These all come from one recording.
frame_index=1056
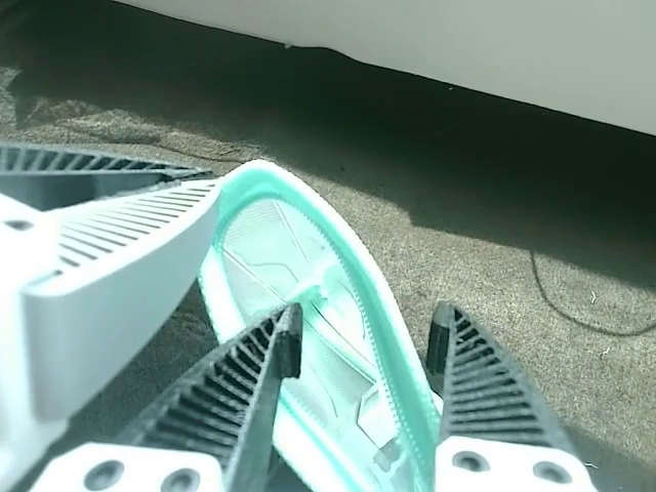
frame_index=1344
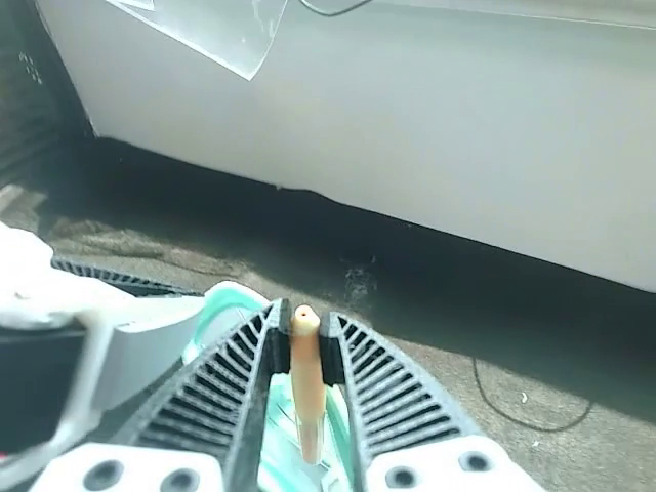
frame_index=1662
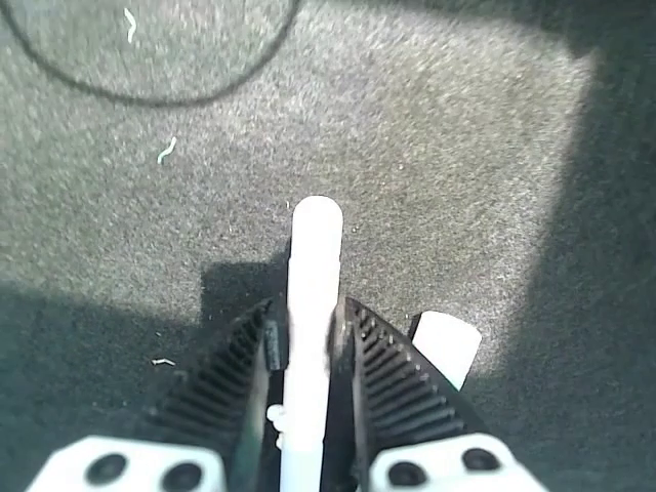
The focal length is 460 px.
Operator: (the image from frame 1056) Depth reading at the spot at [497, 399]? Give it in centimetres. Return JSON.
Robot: {"estimate_cm": 8.9}
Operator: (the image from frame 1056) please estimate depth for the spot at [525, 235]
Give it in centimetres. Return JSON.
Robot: {"estimate_cm": 35.2}
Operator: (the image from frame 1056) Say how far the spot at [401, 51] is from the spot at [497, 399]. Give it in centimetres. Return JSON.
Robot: {"estimate_cm": 39.4}
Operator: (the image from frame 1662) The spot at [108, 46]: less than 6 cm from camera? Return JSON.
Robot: {"estimate": false}
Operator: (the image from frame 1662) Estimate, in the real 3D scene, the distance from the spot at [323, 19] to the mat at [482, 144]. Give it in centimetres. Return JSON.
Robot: {"estimate_cm": 6.5}
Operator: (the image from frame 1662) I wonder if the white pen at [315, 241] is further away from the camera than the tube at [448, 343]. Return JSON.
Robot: {"estimate": false}
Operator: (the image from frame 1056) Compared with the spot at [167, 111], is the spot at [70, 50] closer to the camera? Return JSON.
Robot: {"estimate": false}
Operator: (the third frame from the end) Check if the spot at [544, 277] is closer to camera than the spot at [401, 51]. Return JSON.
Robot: {"estimate": true}
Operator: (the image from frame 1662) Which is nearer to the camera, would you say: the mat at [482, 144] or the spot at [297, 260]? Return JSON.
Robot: {"estimate": "spot at [297, 260]"}
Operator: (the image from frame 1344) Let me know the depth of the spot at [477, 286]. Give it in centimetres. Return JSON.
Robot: {"estimate_cm": 46.6}
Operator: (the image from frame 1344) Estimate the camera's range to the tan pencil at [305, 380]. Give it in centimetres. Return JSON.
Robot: {"estimate_cm": 13.6}
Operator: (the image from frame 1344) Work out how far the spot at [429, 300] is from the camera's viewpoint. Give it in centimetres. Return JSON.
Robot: {"estimate_cm": 45.8}
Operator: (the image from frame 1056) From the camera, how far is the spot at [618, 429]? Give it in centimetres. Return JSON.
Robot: {"estimate_cm": 28.1}
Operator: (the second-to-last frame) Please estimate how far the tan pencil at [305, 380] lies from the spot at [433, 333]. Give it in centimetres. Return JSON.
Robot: {"estimate_cm": 31.6}
